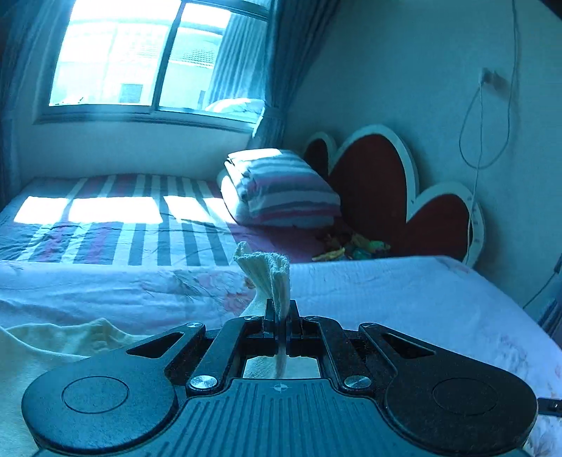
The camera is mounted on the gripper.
more remote of the white floral-print bed cover seen at (403,298) and the spot at pixel (180,179): spot at pixel (180,179)
camera proximity the spot at pixel (134,92) vs the spot at pixel (312,322): spot at pixel (312,322)
front-most of the spot at pixel (416,101), the striped sheet seen at (141,243): striped sheet seen at (141,243)
the spot at pixel (229,279) camera depth (m): 0.35
sensor-to-spot at pixel (348,179) distance (m): 1.47
the spot at pixel (496,193) camera distance (m): 0.78
